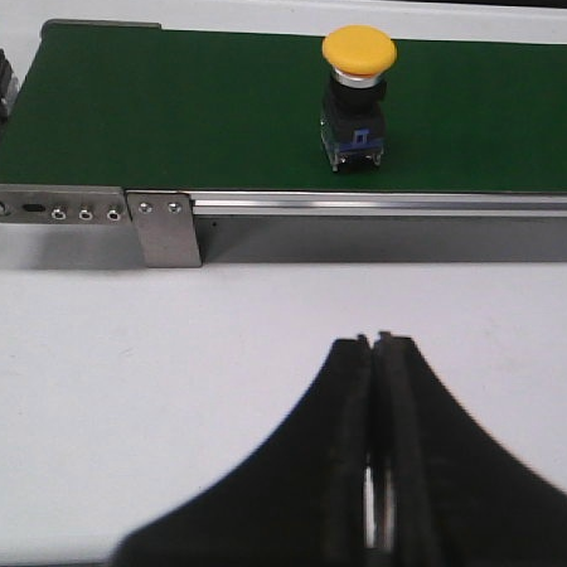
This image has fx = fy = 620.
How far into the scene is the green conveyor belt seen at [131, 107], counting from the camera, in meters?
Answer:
0.380 meters
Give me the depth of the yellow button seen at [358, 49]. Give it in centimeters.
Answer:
32.3 centimeters
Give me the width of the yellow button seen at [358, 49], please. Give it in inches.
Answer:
1.5 inches
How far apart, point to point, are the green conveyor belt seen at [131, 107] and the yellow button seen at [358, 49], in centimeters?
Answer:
15.2 centimeters
